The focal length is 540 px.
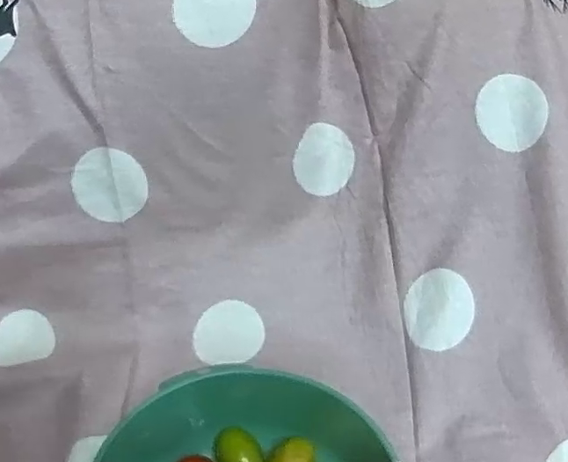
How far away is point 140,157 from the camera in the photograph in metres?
0.46

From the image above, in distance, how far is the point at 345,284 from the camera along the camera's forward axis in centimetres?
50.9

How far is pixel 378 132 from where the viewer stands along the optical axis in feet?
1.63

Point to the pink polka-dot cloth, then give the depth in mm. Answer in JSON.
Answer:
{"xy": [259, 173], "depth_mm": 496}

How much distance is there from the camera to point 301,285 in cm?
51.3

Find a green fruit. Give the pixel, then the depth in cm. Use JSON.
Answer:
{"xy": [239, 452], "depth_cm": 37.5}

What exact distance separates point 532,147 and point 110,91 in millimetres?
361

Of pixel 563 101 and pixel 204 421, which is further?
pixel 563 101

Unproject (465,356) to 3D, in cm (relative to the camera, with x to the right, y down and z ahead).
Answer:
(15.8, 10.4, 44.0)

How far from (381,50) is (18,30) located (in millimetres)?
317

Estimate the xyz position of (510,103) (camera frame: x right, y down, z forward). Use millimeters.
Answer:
(201, -121, 449)

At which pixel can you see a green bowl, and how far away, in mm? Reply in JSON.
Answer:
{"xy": [136, 437], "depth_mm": 350}

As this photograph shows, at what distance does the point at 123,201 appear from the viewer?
467 mm

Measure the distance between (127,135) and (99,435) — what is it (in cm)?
24.8

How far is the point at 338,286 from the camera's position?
0.51 meters

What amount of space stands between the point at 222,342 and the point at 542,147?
13.57 inches

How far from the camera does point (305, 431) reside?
0.38 metres

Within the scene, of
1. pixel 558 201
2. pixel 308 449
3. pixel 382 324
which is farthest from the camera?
pixel 382 324

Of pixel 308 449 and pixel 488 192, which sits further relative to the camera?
pixel 488 192

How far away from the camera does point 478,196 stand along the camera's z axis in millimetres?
460
